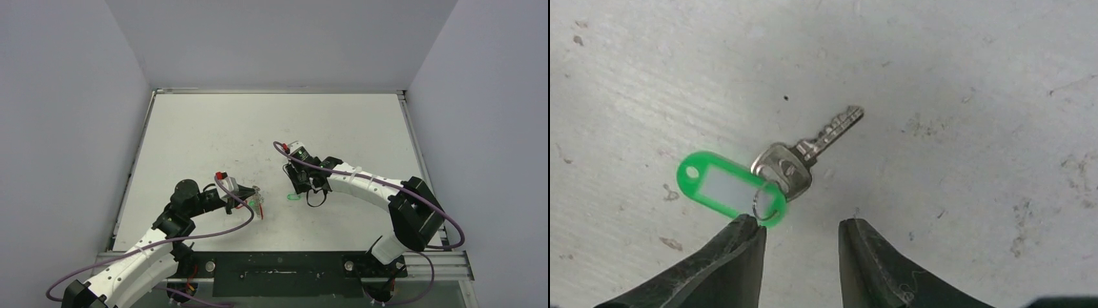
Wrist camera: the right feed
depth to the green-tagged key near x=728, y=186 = 0.20 metres
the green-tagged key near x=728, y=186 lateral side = Left
